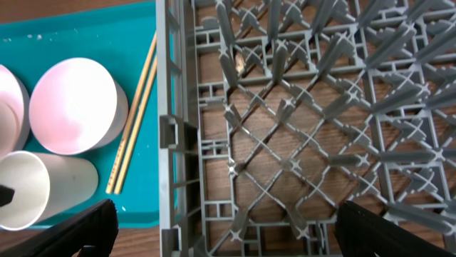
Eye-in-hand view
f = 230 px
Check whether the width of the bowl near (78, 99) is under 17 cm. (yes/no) yes
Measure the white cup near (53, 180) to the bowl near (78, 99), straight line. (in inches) 4.8 in
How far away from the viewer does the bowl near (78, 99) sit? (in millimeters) 306 mm
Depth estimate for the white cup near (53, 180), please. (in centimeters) 22.9 cm
